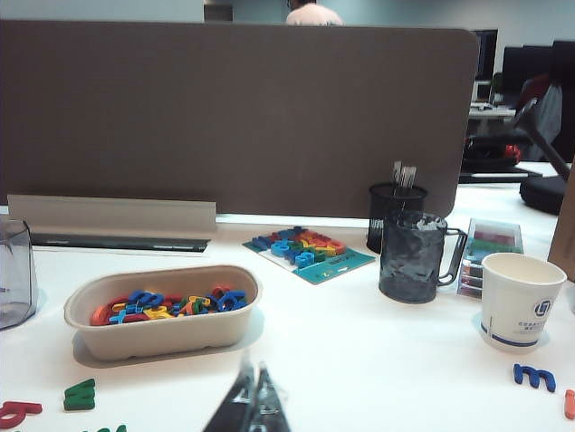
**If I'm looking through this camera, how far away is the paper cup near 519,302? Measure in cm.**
39.4cm.

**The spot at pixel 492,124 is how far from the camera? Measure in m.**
3.581m.

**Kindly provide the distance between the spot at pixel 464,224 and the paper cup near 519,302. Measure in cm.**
42.9cm.

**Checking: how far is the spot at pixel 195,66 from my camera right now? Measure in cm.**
67.2cm.

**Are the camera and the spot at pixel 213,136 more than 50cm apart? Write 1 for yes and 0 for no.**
1

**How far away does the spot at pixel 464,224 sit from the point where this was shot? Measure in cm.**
80.0cm.

